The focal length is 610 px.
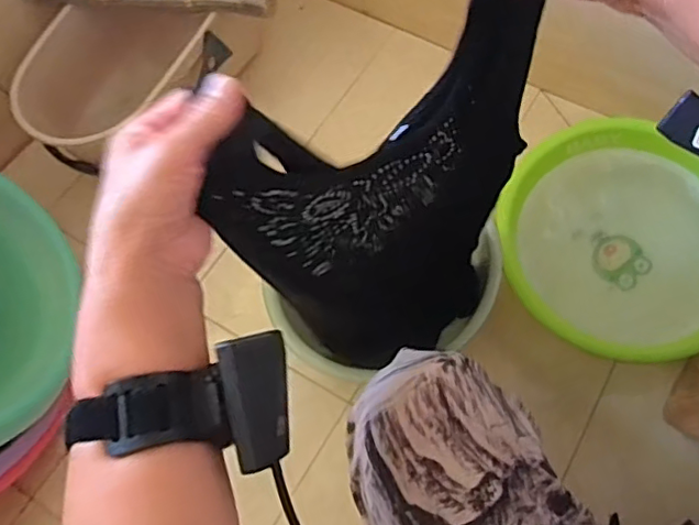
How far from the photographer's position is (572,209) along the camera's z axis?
2.663ft

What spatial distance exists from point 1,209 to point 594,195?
785mm

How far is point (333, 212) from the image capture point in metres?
0.475

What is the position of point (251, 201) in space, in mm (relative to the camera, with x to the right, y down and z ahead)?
(-57, -40, 409)

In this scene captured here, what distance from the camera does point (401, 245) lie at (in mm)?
879

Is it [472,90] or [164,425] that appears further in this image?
[472,90]

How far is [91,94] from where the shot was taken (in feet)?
3.341

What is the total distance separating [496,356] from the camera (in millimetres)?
866

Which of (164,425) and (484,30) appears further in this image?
(484,30)

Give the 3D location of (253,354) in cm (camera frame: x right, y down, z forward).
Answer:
(-4.7, 4.8, 35.6)

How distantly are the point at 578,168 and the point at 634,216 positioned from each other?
0.108 metres

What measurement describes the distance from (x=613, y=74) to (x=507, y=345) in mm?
440

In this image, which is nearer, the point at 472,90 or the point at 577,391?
the point at 472,90

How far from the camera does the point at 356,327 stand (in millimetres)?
907

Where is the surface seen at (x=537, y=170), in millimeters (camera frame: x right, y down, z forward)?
(260, -126, 795)

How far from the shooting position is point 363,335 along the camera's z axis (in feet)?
2.977

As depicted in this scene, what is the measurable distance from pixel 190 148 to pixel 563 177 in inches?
23.26

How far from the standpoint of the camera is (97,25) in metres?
0.988

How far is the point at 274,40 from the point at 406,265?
0.530m

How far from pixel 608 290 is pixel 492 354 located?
0.620 feet

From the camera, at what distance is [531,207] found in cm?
79.6

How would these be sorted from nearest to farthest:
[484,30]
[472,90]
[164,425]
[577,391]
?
[164,425], [484,30], [472,90], [577,391]

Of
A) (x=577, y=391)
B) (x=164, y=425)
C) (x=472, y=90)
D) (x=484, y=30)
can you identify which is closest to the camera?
(x=164, y=425)
